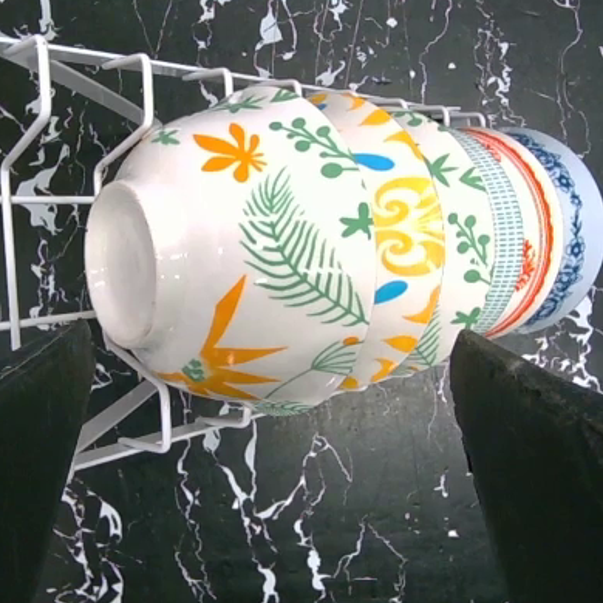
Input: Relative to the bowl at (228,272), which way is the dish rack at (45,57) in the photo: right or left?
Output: left
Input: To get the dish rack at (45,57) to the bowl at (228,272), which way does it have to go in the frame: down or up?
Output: down
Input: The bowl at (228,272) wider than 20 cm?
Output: No.
